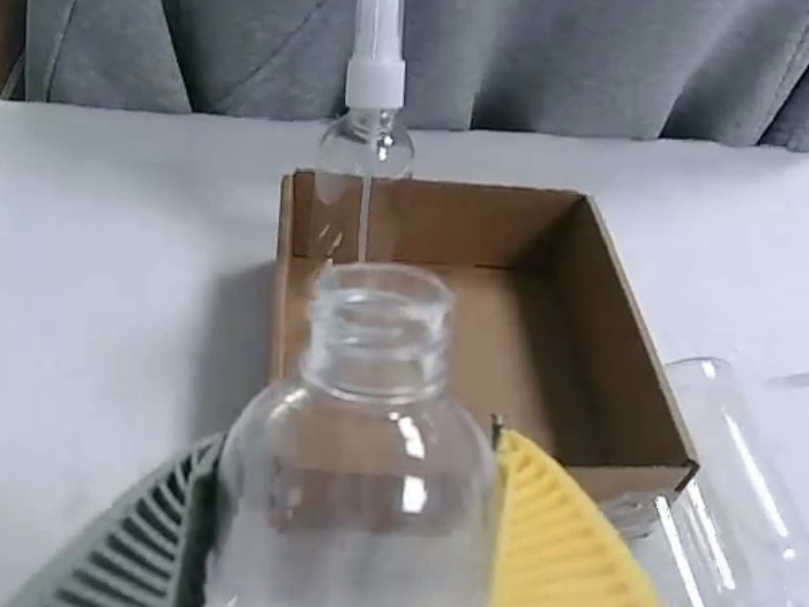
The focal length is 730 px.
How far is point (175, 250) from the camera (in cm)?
41.5
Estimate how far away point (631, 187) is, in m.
0.52
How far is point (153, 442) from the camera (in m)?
0.33
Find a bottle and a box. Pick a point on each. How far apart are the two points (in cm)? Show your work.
Bottle: at (404, 507), depth ~ 10.1 cm
Box: at (563, 356), depth ~ 40.0 cm
Offset across the image ~ 12.0 cm
Depth offset = 40.0 - 10.1 = 29.9 cm
Straight-line distance = sqrt(offset across the image**2 + depth offset**2) = sqrt(12.0**2 + 29.9**2) = 32.2 cm
